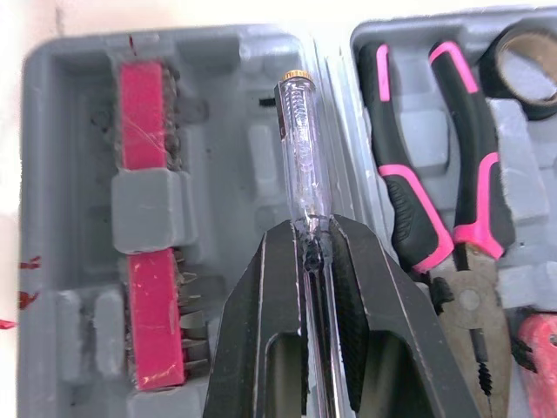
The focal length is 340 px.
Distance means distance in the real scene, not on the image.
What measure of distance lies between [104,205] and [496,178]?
0.151 m

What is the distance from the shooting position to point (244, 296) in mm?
66

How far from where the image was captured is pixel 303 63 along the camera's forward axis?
13.7 cm

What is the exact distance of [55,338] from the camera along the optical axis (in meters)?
0.116

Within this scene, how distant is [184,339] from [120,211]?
0.051 metres

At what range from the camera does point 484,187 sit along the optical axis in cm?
13.0

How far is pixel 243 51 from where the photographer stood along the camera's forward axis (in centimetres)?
13.7

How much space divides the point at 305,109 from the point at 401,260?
0.067 meters

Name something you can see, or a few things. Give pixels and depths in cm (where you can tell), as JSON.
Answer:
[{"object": "pink-handled pliers", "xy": [405, 204], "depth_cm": 12.9}, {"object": "slim clear-plastic tester screwdriver", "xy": [298, 138]}]

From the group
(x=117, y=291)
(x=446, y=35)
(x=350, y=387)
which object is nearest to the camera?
(x=350, y=387)

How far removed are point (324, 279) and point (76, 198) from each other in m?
0.101

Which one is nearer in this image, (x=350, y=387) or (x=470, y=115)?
(x=350, y=387)

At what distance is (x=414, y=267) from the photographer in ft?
0.416

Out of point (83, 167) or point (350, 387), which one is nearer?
point (350, 387)

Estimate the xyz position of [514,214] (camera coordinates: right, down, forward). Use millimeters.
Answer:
(94, 3, 134)

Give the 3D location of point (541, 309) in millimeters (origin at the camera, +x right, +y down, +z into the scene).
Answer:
(100, 39, 128)

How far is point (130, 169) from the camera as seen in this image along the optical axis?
125 mm

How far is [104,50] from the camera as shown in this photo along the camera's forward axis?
13.1cm
